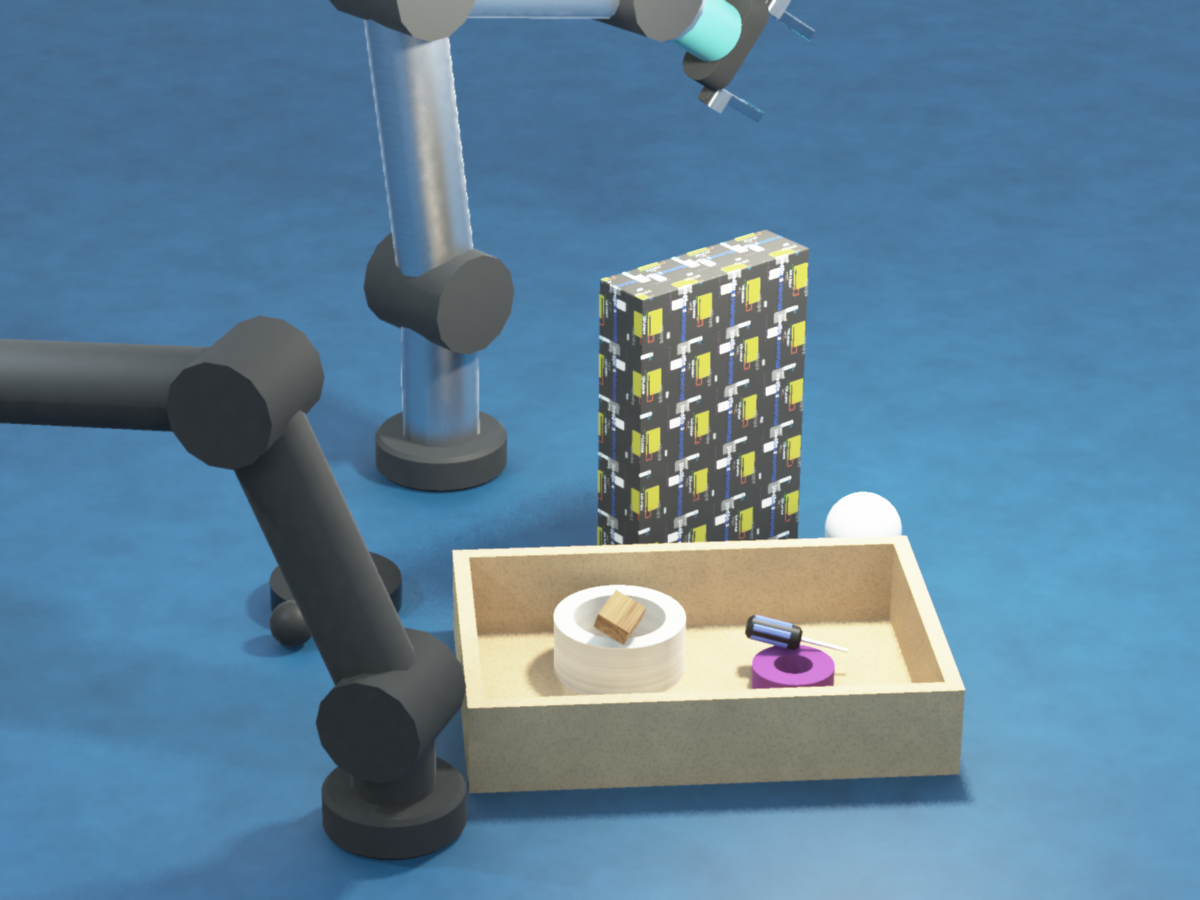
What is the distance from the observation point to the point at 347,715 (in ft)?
7.558

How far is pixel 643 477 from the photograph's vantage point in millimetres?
2657

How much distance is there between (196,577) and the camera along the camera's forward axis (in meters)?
2.742

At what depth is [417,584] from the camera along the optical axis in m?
2.734

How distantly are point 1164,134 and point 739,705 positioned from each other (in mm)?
1588

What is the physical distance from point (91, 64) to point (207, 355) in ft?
6.011

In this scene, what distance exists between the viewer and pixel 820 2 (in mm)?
4243

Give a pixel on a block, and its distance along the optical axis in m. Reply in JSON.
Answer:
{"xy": [619, 617], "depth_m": 2.523}

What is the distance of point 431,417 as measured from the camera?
2889 millimetres

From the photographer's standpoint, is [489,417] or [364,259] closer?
[489,417]

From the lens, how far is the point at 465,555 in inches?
103.16

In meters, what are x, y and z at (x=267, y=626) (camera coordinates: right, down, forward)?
(-0.279, 0.148, 2.664)

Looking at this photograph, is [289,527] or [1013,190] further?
[1013,190]

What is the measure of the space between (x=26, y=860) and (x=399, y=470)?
670 mm

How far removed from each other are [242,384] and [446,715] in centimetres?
30.3

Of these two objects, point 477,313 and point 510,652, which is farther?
point 477,313

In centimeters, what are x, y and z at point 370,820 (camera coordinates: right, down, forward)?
(-16.8, 27.2, 232.7)

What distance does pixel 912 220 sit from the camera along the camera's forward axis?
11.554 feet
